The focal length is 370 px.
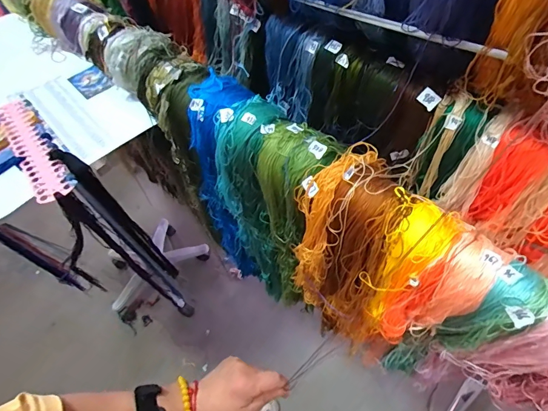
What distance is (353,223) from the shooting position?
45.1 cm

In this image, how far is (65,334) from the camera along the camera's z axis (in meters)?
1.566

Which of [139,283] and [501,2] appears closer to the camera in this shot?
[501,2]

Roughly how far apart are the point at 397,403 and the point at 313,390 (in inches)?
11.06

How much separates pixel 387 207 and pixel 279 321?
958 millimetres

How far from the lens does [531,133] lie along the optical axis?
0.419 metres

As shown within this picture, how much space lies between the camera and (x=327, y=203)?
467 mm

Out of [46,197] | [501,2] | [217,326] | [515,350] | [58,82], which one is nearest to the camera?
[501,2]

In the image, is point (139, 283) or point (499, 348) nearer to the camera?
point (499, 348)

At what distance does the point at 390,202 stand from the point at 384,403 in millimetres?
1055

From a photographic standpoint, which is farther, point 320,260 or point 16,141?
point 16,141

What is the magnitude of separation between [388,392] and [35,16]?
4.647 feet

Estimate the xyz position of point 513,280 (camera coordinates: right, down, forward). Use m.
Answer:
(0.244, 0.077, 0.358)

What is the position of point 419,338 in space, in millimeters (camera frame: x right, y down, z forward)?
(241, 220, 591)

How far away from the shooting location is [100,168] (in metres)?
1.746

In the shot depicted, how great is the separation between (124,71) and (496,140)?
612 mm

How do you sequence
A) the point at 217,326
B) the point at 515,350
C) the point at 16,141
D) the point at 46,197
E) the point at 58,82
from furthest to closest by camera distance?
the point at 217,326, the point at 58,82, the point at 16,141, the point at 46,197, the point at 515,350

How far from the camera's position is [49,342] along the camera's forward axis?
5.112 feet

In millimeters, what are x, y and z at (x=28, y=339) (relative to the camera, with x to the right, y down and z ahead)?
(-978, 538, 1538)

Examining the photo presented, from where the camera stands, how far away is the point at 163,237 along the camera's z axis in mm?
1551

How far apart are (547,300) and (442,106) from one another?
26.9 centimetres

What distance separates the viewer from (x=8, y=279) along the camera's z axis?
160.9 cm

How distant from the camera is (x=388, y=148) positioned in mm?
558
